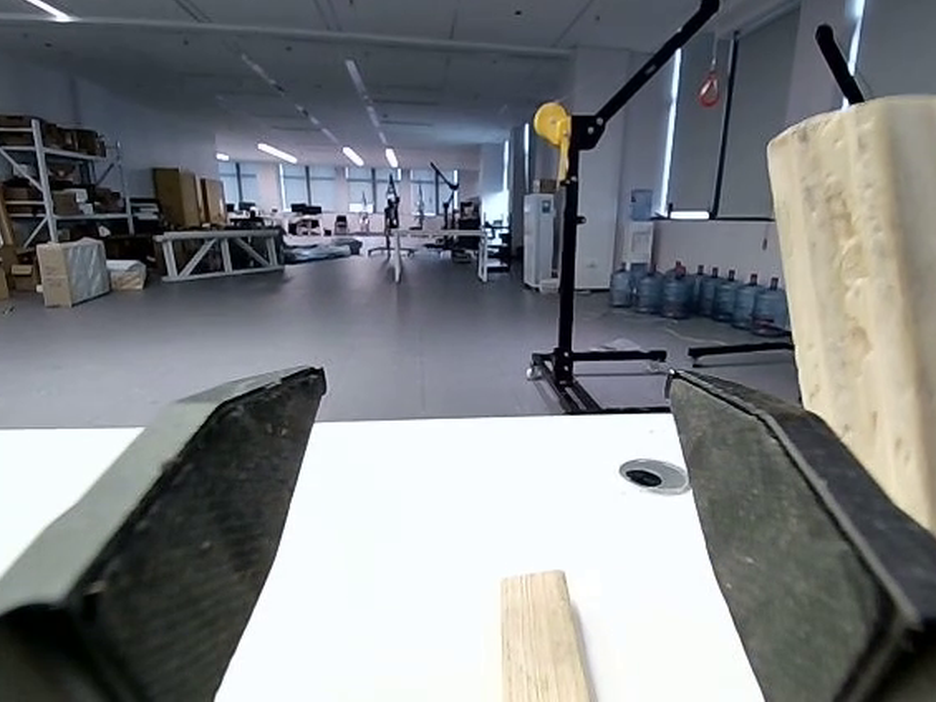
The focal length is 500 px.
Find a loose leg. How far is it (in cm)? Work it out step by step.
Pixel: (544, 638)
Endpoints: (500, 637), (580, 635)
Apparent span = √((580 − 500)² + (637 − 635)²) = 80 px
Physical span ≈ 3.7 cm
Depth = focal length × physical span / apparent span = 500 × 3.7 / 80 = 23.1 cm
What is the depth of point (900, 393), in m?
0.111
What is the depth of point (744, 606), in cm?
7.0
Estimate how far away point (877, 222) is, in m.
0.108
